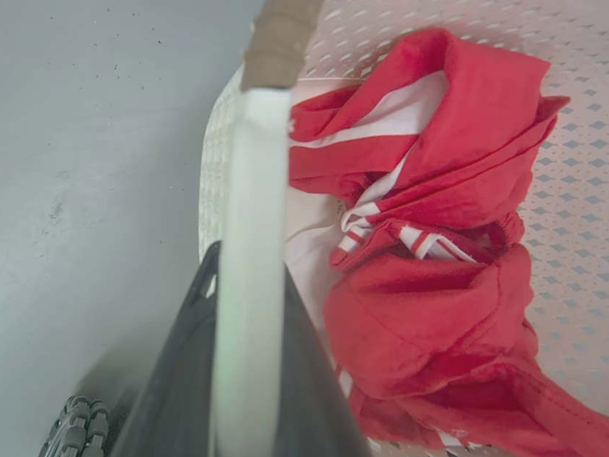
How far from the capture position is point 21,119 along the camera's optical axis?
33.4 cm

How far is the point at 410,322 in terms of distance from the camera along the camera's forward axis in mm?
205

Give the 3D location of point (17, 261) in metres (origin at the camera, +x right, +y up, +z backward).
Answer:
(-0.330, -0.039, -0.364)

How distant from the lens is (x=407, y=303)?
0.203 metres

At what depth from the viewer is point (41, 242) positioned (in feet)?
1.212

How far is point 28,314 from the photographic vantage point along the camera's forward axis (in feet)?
1.226

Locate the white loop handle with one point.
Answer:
(255, 159)

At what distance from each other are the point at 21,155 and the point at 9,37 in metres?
0.119

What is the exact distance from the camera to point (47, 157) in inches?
13.69

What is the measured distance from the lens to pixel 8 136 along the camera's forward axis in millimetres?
336

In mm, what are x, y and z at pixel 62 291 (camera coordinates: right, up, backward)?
(-284, -75, -381)

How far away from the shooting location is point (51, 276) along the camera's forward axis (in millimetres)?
377
